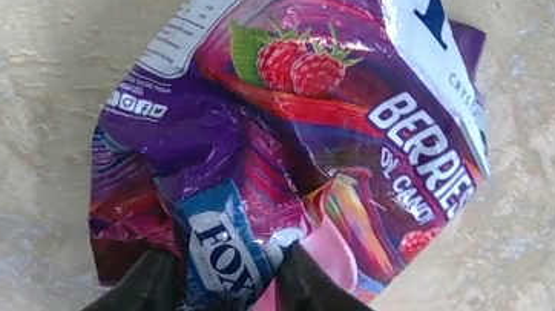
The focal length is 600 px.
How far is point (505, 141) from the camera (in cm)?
23.6
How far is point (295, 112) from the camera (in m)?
0.119
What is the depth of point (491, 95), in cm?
22.4
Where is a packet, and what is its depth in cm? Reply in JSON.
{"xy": [304, 108], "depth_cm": 11.9}
